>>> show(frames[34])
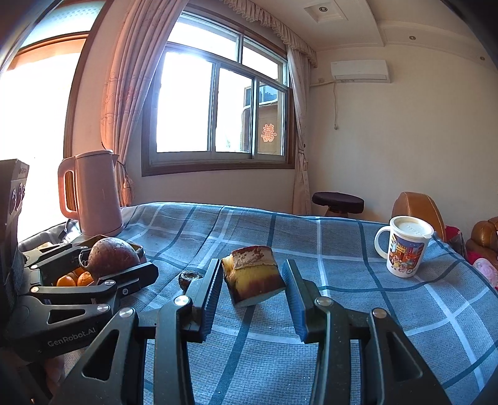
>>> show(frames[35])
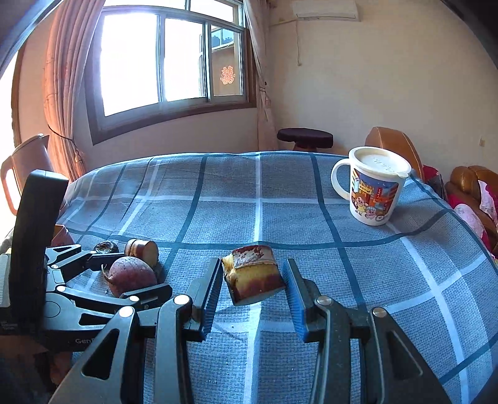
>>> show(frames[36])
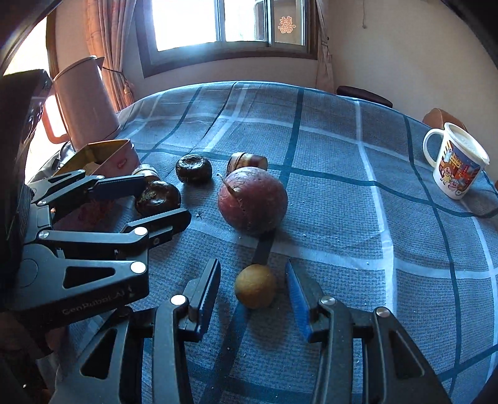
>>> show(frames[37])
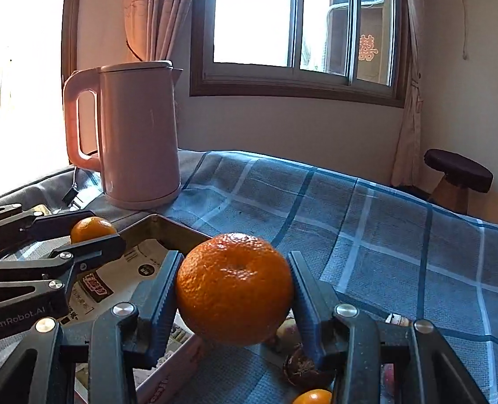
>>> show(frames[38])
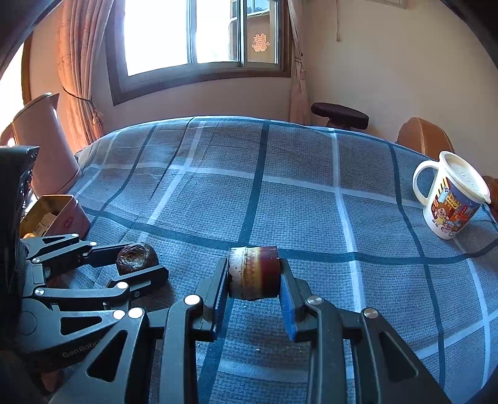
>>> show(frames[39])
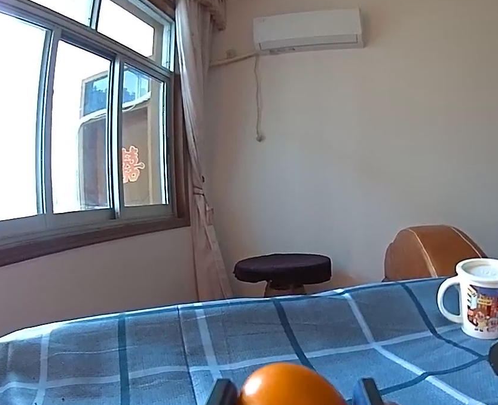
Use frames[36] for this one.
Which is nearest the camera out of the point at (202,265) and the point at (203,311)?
The point at (203,311).
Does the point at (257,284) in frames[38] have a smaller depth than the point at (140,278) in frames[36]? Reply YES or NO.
NO.
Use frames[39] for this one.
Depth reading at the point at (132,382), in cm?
34.2 cm.
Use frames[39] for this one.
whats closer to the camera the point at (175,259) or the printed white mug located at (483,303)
The printed white mug located at (483,303).
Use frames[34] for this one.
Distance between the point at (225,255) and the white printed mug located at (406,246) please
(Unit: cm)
33.4 cm.
